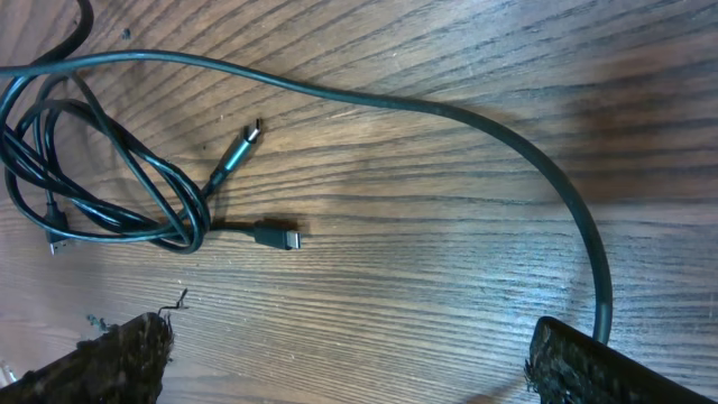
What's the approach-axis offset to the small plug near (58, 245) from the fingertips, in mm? About 215 millimeters.
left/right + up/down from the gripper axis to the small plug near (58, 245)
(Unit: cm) You'd move 27.9 centimeters to the left and 10.8 centimeters down.
